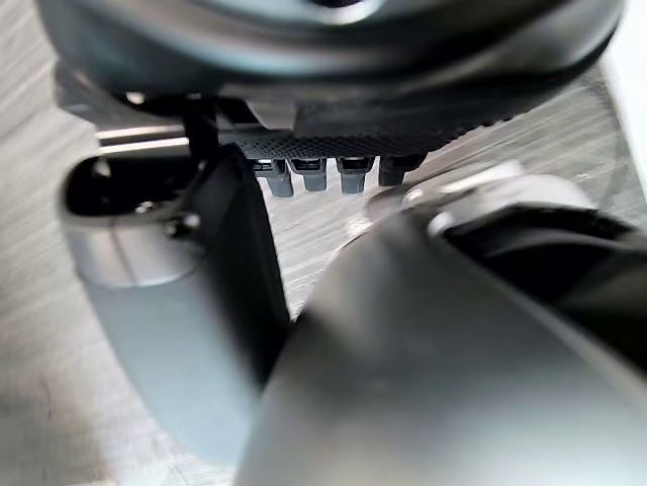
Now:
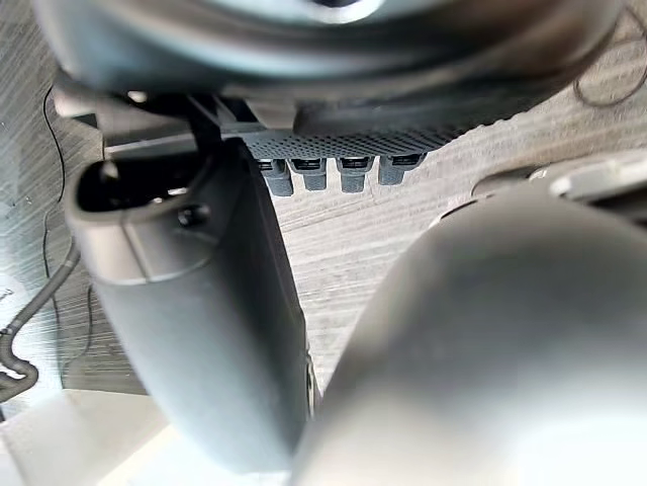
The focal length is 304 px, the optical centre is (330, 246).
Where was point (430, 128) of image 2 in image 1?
on the gripper
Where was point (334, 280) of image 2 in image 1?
hidden
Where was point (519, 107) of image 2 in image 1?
on the gripper
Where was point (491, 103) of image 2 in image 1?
on the gripper
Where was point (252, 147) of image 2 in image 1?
on the gripper
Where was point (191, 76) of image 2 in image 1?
on the gripper
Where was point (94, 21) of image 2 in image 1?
on the gripper
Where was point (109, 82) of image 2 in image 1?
on the gripper
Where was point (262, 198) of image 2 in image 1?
on the gripper
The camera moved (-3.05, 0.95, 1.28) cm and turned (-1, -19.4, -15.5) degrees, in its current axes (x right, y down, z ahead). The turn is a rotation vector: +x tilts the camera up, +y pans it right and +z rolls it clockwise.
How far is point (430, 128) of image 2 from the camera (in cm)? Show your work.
Same point in image 1: it moves with the camera, so can't triangulate
Depth ≈ 6.7 cm
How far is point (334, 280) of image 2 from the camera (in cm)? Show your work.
Same point in image 1: hidden, so can't triangulate
Depth ≈ 75.1 cm
